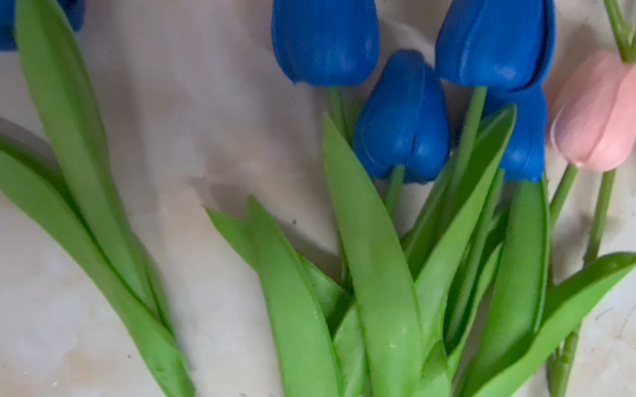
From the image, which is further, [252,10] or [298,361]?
[252,10]

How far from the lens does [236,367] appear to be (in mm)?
183

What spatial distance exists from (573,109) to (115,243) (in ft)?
0.530

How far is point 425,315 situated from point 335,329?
3.2 cm

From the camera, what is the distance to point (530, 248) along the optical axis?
0.590ft

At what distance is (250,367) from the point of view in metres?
0.184

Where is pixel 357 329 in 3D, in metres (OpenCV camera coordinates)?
(0.014, 0.041, 0.165)

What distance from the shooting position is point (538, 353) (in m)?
0.179

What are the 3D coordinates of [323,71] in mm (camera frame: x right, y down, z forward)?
(3, -36, 158)

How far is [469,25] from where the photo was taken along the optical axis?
147 mm

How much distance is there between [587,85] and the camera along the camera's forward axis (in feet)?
0.573

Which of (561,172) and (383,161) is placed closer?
(383,161)

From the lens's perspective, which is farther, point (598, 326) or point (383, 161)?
point (598, 326)

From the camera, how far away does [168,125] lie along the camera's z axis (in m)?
0.178

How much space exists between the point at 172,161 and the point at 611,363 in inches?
8.01

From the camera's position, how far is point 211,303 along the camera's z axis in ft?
0.595

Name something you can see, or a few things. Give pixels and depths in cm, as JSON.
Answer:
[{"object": "tulips", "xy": [323, 5], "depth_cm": 15.3}]

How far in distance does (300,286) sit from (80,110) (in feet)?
0.255
